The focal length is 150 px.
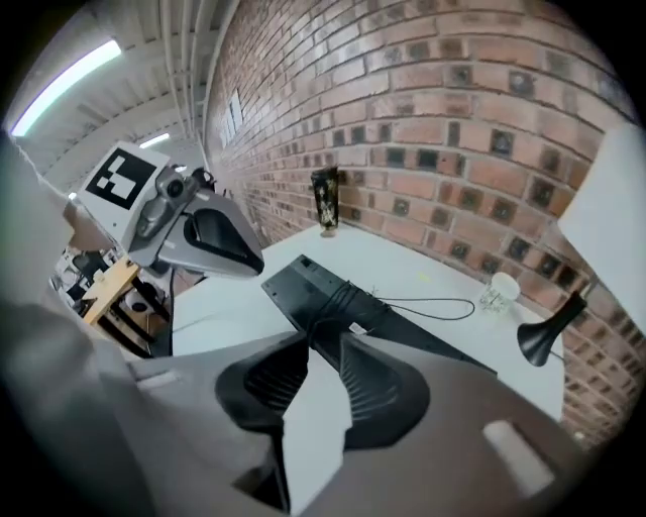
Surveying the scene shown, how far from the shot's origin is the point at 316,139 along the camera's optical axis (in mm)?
462

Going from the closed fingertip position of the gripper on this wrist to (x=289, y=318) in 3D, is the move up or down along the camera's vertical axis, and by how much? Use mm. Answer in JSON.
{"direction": "down", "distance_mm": 56}

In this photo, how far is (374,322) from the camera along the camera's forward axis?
0.718ft

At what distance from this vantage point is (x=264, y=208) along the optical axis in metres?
1.23

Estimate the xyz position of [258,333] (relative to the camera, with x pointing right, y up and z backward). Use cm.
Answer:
(-12.1, -14.1, -25.0)

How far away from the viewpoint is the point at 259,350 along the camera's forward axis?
0.07 m

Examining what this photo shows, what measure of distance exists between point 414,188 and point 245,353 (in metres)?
0.41

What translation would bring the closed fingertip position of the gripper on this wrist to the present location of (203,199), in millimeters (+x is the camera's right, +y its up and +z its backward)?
(-125, 116, -28)

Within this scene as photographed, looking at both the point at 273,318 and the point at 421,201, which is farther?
the point at 421,201

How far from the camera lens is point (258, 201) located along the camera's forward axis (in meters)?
1.29

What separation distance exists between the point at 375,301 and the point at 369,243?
228 millimetres

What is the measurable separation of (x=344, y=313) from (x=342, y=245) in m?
0.24

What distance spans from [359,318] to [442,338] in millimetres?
148

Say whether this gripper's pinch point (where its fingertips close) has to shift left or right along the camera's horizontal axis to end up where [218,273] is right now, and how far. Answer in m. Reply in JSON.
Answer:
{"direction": "left", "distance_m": 0.094}

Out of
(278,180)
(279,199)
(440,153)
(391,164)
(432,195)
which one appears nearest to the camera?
(440,153)

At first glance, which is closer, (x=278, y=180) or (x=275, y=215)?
(x=278, y=180)

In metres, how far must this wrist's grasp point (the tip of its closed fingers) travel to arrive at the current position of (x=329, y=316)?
0.14

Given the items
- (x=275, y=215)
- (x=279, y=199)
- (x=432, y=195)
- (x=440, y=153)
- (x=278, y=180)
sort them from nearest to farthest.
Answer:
(x=440, y=153), (x=432, y=195), (x=278, y=180), (x=279, y=199), (x=275, y=215)

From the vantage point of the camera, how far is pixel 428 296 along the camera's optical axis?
0.881 feet

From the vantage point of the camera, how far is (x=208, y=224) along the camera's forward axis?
0.494 ft

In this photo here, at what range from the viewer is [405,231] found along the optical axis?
38.8 cm

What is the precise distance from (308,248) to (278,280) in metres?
0.16

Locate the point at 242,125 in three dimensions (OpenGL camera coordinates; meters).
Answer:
(-0.625, 1.002, -0.863)

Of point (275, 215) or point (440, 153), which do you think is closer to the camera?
point (440, 153)

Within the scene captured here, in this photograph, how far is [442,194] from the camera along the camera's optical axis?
0.886 ft

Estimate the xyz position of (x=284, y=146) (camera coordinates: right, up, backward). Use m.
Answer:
(-0.193, 0.525, -0.622)

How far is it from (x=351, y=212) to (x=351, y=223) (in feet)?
0.14
